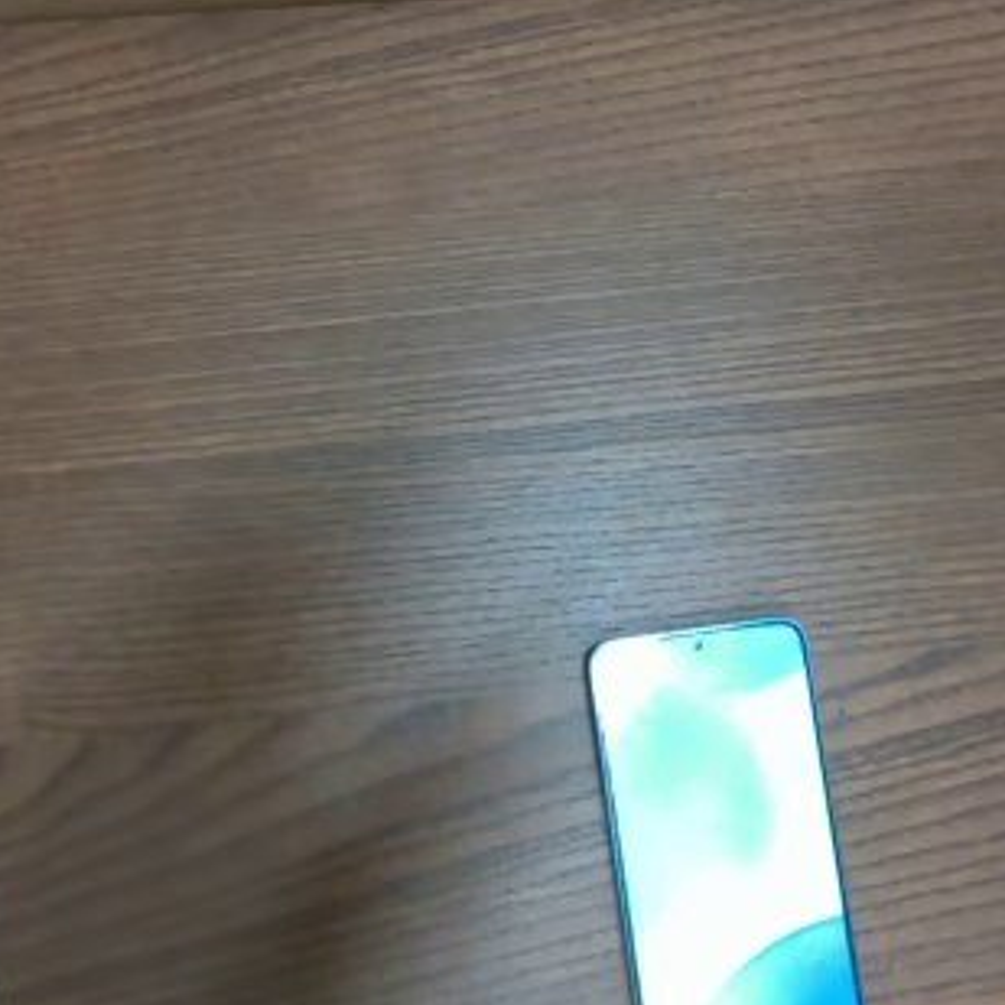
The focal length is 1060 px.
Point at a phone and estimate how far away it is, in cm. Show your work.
Position in the image: (700, 694)
Edge pixels: (620, 884), (836, 853)
Size in pixels = sqrt((836 - 620)^2 + (884 - 853)^2) = 218 px
Physical size ≈ 7.3 cm
Distance from the camera = focal length * physical size / size in pixels = 1060 * 7.3 / 218 = 35.5 cm
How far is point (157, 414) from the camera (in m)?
0.36
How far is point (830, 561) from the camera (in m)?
0.37
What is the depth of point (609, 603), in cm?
36.8
